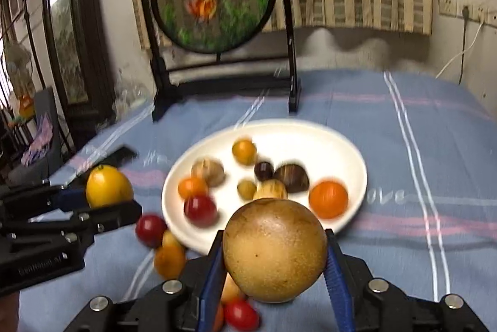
Say the white plate at (326,152) is blown rightward. Does it drift toward the middle or the edge of the image?
the edge
Suppose the white plate at (326,152) moved straight down the image without any sideways drift. Would it end up in the left half of the frame?
no
